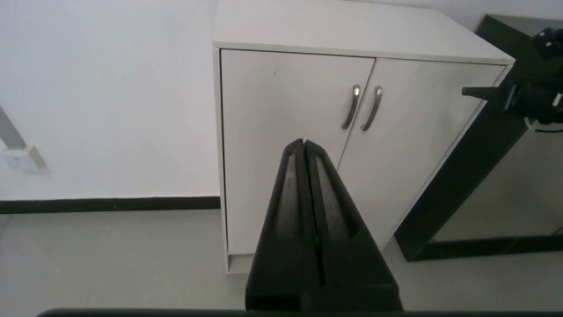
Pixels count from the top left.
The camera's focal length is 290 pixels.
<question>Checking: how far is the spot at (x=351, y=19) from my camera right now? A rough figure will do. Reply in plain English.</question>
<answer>Approximately 51 cm.</answer>
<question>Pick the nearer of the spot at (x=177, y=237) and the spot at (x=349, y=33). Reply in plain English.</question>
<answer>I'd say the spot at (x=349, y=33).</answer>
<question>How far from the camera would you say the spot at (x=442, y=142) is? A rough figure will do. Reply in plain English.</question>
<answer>The spot at (x=442, y=142) sits about 59 cm away.</answer>
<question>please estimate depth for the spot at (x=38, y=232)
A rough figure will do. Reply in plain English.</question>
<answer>I'd estimate 93 cm.</answer>
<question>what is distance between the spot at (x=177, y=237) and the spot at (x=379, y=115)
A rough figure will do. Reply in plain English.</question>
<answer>77 cm</answer>
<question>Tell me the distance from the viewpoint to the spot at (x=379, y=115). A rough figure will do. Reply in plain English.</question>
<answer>Looks like 52 cm.</answer>
